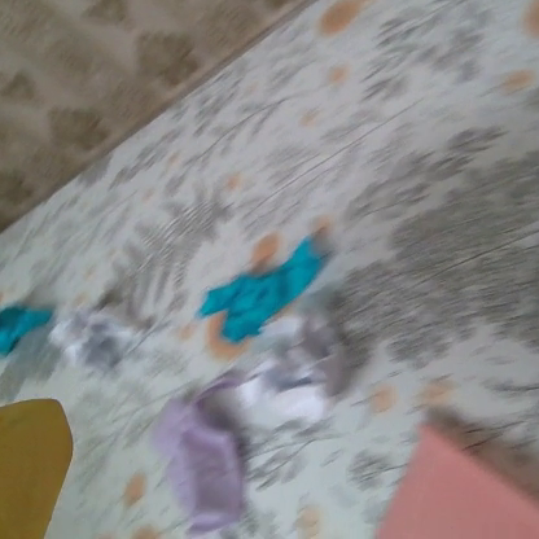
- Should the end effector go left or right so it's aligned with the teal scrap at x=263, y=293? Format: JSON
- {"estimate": "left"}
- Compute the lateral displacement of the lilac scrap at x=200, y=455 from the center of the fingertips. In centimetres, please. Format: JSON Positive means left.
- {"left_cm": 6}
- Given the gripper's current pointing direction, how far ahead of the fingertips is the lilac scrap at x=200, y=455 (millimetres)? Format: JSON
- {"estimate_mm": 128}
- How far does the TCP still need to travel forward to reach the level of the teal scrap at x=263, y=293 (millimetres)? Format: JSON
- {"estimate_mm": 188}
